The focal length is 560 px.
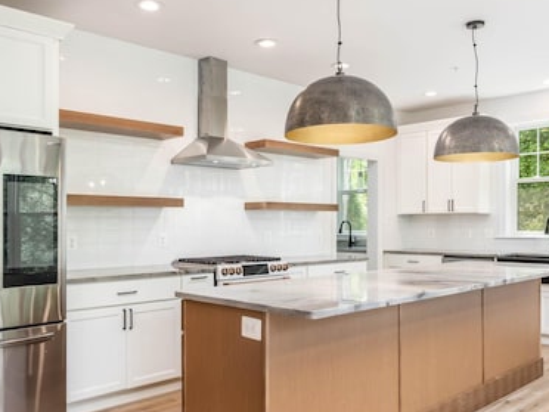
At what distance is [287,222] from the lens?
5732 millimetres

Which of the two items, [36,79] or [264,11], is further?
[264,11]

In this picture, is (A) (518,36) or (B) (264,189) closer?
(A) (518,36)

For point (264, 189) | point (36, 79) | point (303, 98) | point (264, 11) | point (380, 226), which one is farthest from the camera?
point (380, 226)

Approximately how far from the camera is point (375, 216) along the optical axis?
691cm

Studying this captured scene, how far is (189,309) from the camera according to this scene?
8.85 feet

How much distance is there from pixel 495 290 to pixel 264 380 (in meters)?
2.21

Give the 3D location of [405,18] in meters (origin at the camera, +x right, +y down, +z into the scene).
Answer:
(0.92, -1.32, 3.98)

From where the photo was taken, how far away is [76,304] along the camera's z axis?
3.52 meters

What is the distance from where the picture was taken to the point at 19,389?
305 cm

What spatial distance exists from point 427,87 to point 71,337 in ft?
14.3

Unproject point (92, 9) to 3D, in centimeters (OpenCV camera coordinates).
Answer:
(-123, -132, 384)

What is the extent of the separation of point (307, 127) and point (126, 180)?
7.34 feet

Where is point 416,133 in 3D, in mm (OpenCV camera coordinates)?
(1737, -875, 6796)

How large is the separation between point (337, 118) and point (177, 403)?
237 centimetres

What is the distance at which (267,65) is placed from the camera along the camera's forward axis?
5.18 m

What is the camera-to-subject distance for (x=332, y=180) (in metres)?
6.18

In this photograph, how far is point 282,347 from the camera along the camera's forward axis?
2366 millimetres

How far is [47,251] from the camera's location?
3.19 m

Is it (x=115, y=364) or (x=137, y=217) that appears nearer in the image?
(x=115, y=364)

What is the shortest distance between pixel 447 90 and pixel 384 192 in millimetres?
1468

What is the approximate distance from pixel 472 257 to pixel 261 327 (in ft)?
14.5

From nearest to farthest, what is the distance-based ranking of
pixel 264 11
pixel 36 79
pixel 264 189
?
pixel 36 79
pixel 264 11
pixel 264 189
